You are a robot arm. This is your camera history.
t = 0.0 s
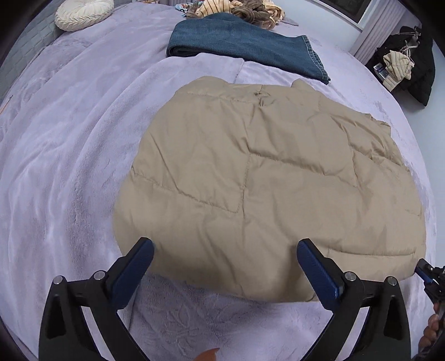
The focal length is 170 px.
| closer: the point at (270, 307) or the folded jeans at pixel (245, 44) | point at (270, 307) |
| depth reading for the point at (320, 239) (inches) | 5 |
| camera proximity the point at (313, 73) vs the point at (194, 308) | point at (194, 308) |
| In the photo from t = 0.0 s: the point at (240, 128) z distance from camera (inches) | 6 |
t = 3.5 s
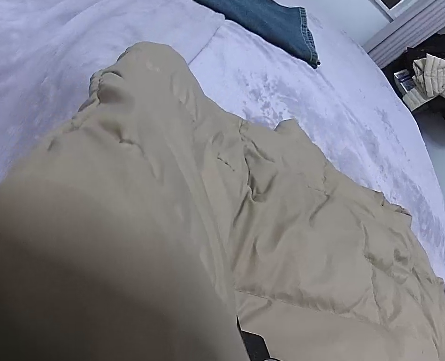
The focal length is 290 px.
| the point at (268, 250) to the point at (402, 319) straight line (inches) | 8 |
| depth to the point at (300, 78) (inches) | 20 |
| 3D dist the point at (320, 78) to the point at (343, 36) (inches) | 31 |
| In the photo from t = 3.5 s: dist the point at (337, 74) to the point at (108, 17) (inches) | 25 |
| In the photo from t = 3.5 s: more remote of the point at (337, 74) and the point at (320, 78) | point at (337, 74) |
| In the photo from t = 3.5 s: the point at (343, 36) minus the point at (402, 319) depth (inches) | 36 |
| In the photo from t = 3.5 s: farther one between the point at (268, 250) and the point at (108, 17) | point at (108, 17) |
